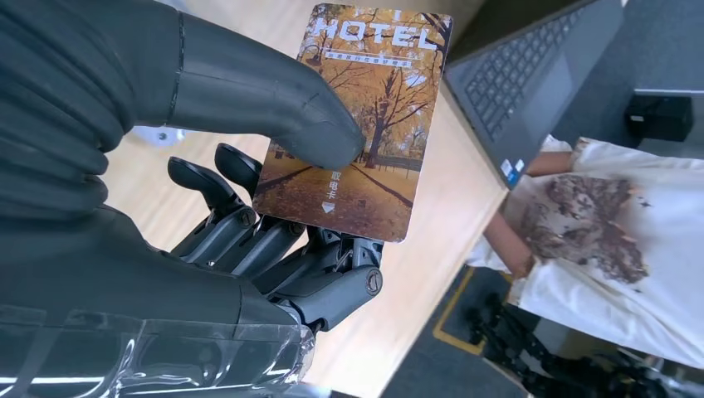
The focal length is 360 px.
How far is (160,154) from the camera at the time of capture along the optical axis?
28.3 cm

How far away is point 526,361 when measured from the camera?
1984 millimetres

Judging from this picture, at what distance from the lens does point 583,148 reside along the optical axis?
846 mm

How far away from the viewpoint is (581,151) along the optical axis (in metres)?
0.842
